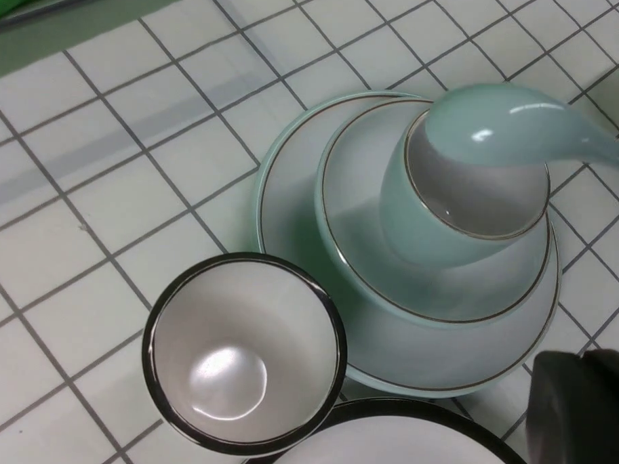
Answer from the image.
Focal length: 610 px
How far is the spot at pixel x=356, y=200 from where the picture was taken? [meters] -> 0.330
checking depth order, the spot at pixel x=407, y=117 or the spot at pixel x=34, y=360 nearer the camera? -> spot at pixel x=34, y=360
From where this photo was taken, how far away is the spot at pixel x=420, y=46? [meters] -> 0.412
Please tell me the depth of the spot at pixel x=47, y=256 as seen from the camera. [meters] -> 0.300
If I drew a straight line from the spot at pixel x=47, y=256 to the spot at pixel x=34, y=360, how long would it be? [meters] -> 0.050
